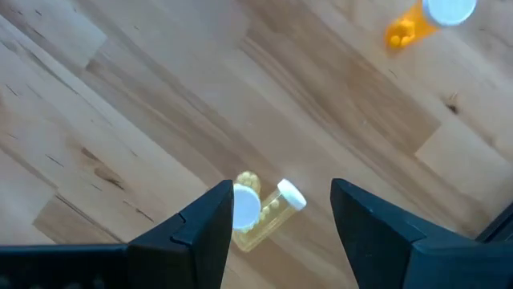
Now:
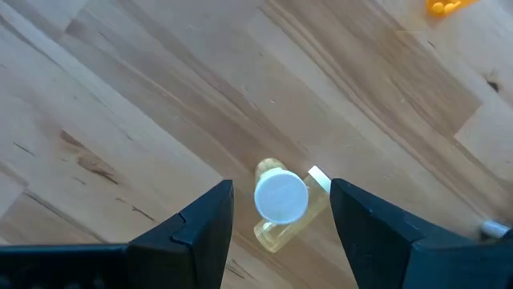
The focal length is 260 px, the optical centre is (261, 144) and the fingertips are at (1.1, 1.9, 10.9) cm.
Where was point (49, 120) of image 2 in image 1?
[71, 138]
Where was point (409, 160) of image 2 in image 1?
[372, 174]
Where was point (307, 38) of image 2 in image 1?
[279, 71]
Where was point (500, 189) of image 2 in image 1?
[461, 202]
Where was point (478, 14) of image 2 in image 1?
[434, 44]
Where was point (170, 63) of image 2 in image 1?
[166, 94]
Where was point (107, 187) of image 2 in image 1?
[116, 192]
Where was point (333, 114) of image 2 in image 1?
[302, 134]
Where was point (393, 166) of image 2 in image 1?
[357, 179]
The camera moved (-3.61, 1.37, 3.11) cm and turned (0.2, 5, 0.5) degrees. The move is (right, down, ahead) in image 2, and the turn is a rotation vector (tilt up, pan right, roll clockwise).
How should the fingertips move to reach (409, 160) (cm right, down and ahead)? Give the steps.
Match in image 1: (372, 174)
Lens distortion: small
With the camera's turn undone = (372, 174) rotated by (-0.2, -5, -0.5) degrees = (346, 173)
Parallax in x = 346 - 409 = -63 px
Pixels from centre = 346 - 261 = 85 px
Depth = (focal length * move right - pixels from centre * move ahead) / parallax = (260 * (-3.61) - 85 * 3.11) / (-63) = (-938.6 - 264.35) / (-63) = -1202.95 / (-63) = 19.1 cm
Right of the camera = (x - centre x) * depth / focal length = (409 - 261) * 19.1 / 260 = 10.9 cm
Down from the camera = (y - centre y) * depth / focal length = (160 - 144) * 19.1 / 260 = 1.2 cm
Offset = (right, down, depth) - fingertips = (10.9, 1.2, 19.1) - (1.1, 1.9, 10.9) = (9.8, -0.7, 8.2) cm
Would the fingertips close on that exact spot? no
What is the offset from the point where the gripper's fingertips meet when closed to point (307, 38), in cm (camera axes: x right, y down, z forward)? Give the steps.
Match in image 1: (279, 71)
Lens distortion: small
With the camera's turn undone = (279, 71) rotated by (-0.2, -5, -0.5) degrees = (256, 72)
Parallax in x = 256 - 307 = -51 px
Pixels from centre = 256 - 261 = -5 px
Depth = (focal length * move right - pixels from centre * move ahead) / parallax = (260 * (-3.61) - (-5) * 3.11) / (-51) = (-938.6 - (-15.55)) / (-51) = -923.05 / (-51) = 18.1 cm
Right of the camera = (x - centre x) * depth / focal length = (307 - 261) * 18.1 / 260 = 3.2 cm
Down from the camera = (y - centre y) * depth / focal length = (38 - 144) * 18.1 / 260 = -7.4 cm
Offset = (right, down, depth) - fingertips = (3.2, -7.4, 18.1) - (1.1, 1.9, 10.9) = (2.1, -9.3, 7.2) cm
Would the fingertips close on that exact spot? no
